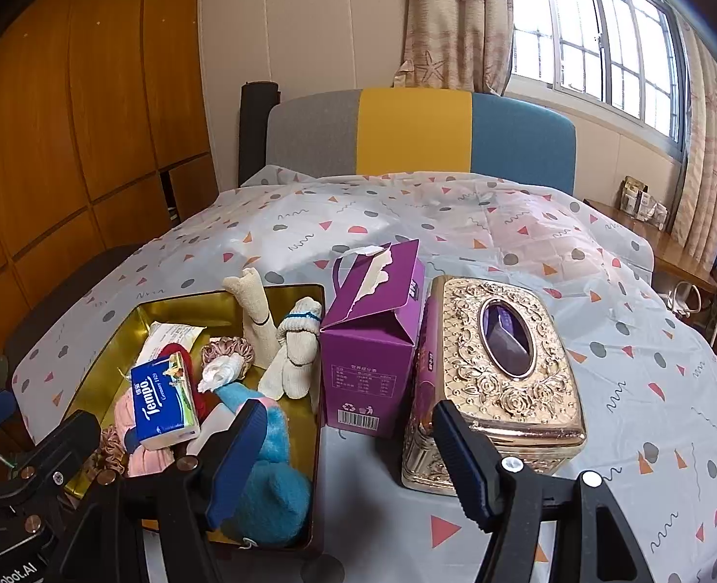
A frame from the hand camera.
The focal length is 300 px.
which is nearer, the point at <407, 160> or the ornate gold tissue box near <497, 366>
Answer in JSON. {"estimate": "ornate gold tissue box near <497, 366>"}
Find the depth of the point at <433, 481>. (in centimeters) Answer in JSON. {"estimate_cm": 17.6}
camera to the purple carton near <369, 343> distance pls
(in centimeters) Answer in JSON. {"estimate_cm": 17.9}
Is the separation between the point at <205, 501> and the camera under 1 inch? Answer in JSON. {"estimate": false}
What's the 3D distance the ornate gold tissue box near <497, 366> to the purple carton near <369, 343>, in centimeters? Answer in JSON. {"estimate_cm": 8.5}
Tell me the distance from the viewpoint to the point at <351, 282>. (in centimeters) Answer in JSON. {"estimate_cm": 21.6}
